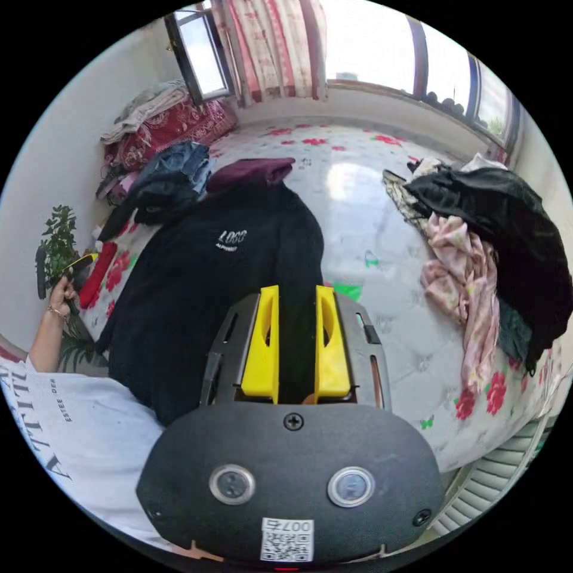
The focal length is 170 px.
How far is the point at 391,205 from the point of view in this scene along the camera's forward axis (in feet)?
1.44

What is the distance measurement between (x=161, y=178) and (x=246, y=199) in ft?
1.11

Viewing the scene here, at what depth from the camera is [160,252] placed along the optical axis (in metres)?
0.44

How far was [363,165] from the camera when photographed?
1.862ft

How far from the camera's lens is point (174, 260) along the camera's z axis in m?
0.41

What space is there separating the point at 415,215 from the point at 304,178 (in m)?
0.41

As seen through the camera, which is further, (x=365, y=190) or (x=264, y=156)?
(x=264, y=156)

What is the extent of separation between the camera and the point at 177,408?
0.25 meters

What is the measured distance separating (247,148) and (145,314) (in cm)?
106.2

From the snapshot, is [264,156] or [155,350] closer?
[155,350]

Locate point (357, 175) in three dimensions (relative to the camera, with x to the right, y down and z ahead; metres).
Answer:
(0.274, -0.450, 0.528)

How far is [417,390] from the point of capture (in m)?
0.23

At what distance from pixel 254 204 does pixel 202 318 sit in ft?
1.21

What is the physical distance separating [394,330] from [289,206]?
1.338 feet

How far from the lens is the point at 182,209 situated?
52.4 centimetres

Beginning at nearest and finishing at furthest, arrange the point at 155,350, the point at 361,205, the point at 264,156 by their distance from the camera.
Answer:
the point at 155,350 → the point at 361,205 → the point at 264,156

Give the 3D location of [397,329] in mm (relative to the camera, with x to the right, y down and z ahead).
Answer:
(221, 75, 286)

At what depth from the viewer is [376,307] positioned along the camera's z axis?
0.31 m

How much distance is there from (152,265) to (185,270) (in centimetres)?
15.3

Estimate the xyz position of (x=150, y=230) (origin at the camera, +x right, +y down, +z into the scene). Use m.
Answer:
(-0.589, -0.260, 0.548)

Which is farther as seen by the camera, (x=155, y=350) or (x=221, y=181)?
(x=221, y=181)

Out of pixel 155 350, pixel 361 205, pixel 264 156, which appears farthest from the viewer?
pixel 264 156

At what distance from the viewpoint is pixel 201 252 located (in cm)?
41.9
